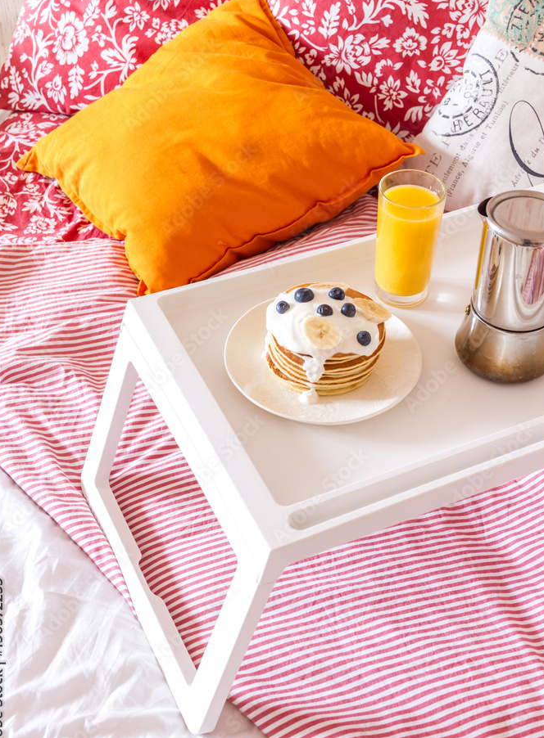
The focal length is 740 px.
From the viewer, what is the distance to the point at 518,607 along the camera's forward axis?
0.98 m

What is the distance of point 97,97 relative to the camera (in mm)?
1622

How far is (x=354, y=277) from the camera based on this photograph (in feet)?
3.37

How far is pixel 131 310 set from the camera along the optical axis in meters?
0.94

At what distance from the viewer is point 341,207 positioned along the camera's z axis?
4.32 feet

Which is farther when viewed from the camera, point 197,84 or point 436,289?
point 197,84

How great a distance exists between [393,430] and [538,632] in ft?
1.17

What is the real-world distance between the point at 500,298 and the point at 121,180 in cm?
72

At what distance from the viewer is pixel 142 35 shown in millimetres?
1566

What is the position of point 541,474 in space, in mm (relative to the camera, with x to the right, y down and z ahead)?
(399, 156, 1101)

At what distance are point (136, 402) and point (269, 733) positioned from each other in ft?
1.73

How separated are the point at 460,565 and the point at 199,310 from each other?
495mm

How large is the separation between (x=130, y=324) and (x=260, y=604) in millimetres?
392

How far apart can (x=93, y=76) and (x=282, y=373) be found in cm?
107

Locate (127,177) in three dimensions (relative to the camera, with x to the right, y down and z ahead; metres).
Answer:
(-0.25, -0.33, 1.26)

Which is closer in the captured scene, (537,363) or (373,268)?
(537,363)

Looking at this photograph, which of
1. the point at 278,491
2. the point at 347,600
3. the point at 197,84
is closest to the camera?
the point at 278,491

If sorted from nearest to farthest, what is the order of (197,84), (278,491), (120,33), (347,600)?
1. (278,491)
2. (347,600)
3. (197,84)
4. (120,33)

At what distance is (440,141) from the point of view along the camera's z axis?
4.41 feet

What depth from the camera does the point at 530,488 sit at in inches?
43.2

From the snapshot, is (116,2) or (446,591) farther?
(116,2)

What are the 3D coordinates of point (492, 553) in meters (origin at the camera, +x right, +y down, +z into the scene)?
(0.31, 0.26, 1.04)

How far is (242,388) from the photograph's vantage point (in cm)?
85
